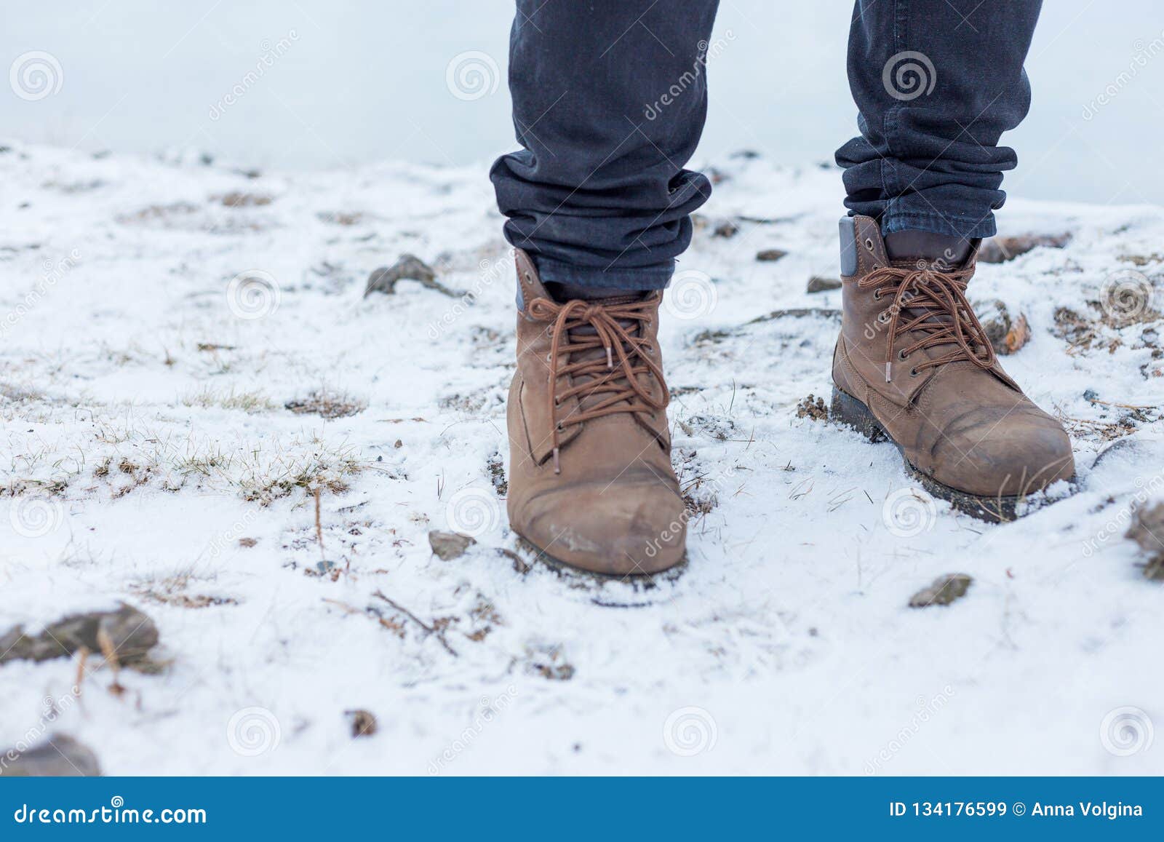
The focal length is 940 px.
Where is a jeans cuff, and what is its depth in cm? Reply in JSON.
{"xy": [604, 275], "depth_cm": 63.7}
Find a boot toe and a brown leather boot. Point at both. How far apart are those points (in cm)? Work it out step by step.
Boot toe: pixel (610, 527), depth: about 56.1 cm
Brown leather boot: pixel (591, 432), depth: about 61.5 cm
Offset in the image plane: about 5.8 cm
Depth offset = 61.5 - 56.1 = 5.4 cm
Straight-line distance = sqrt(offset in the image plane^2 + depth offset^2) = sqrt(5.8^2 + 5.4^2) = 7.9 cm
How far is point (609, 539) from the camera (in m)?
0.560
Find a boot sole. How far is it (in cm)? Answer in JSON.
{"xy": [934, 487], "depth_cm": 65.2}
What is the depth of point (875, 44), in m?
0.696
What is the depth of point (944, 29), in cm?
66.8
